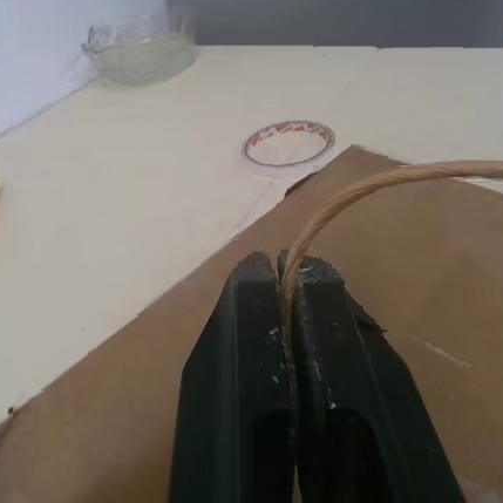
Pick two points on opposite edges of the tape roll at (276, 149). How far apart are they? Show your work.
Actual size ≈ 8.9 cm
Opposite edges: (243, 149), (333, 149)
Size in the image = 333 - 243 = 90 px
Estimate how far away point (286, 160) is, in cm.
43.7
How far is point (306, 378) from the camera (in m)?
0.063
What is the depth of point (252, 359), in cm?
6.2
